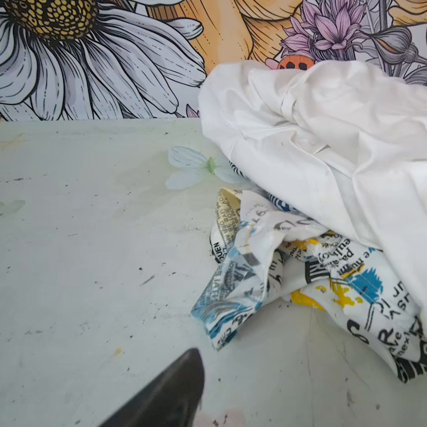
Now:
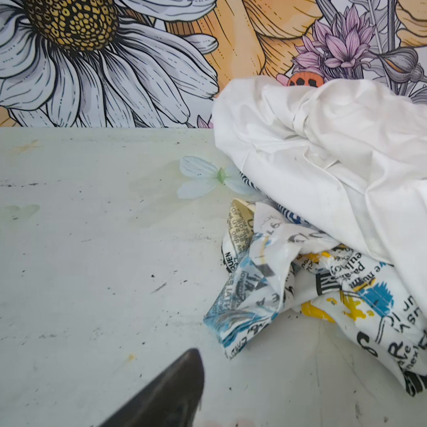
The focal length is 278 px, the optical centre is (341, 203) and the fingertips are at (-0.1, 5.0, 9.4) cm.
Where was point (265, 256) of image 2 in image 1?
[249, 245]
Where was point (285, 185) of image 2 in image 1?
[273, 172]
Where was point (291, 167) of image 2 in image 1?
[278, 153]
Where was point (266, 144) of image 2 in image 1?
[255, 130]
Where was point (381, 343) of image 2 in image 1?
[371, 330]
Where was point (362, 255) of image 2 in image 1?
[351, 241]
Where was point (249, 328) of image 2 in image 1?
[234, 318]
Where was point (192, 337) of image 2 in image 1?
[181, 329]
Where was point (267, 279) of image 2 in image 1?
[253, 268]
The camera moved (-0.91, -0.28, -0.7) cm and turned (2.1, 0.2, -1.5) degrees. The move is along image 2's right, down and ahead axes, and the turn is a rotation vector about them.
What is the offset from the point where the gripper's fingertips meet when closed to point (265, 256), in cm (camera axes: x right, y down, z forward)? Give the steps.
Match in image 1: (249, 245)
Lens distortion: small
Corrected for the turn = (249, 245) rotated by (-2.1, -0.2, 1.5) degrees = (246, 253)
Parallax in x = 246 − 265 = -19 px
Pixels from centre = 246 − 341 = -95 px
Depth = (focal length × move right − pixels from centre × move ahead) ÷ parallax = (278 × (-0.91) − (-95) × (-0.7)) ÷ (-19) = (-252.98 − 66.5) ÷ (-19) = -319.48 ÷ (-19) = 16.8 cm
Right of the camera ≈ -4.6 cm
Down from the camera ≈ 3.0 cm
Offset = (right, down, depth) − fingertips = (-4.6, 3.0, 16.8) − (-0.1, 5.0, 9.4) = (-4.5, -2.0, 7.4) cm
Is that point where the fingertips would close? no
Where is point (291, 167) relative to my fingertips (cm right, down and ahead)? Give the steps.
Match in image 1: (278, 153)
Lens distortion: small
Corrected for the turn = (278, 153) rotated by (-2.1, -0.2, 1.5) degrees = (279, 162)
Parallax in x = 279 − 291 = -12 px
Pixels from centre = 279 − 341 = -62 px
Depth = (focal length × move right − pixels from centre × move ahead) ÷ parallax = (278 × (-0.91) − (-62) × (-0.7)) ÷ (-12) = (-252.98 − 43.4) ÷ (-12) = -296.38 ÷ (-12) = 24.7 cm
Right of the camera ≈ -4.5 cm
Down from the camera ≈ -3.0 cm
Offset = (right, down, depth) − fingertips = (-4.5, -3.0, 24.7) − (-0.1, 5.0, 9.4) = (-4.4, -8.0, 15.3) cm
Is that point where the fingertips would close? no
